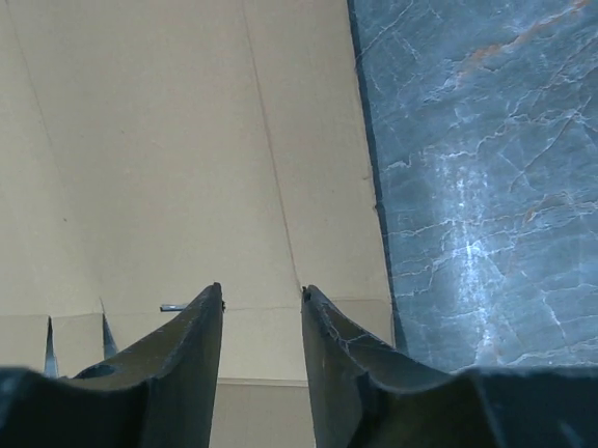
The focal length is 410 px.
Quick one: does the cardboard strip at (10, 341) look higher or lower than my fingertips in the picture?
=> lower
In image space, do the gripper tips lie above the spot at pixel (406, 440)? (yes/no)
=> yes
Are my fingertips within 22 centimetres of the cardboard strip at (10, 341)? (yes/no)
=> no
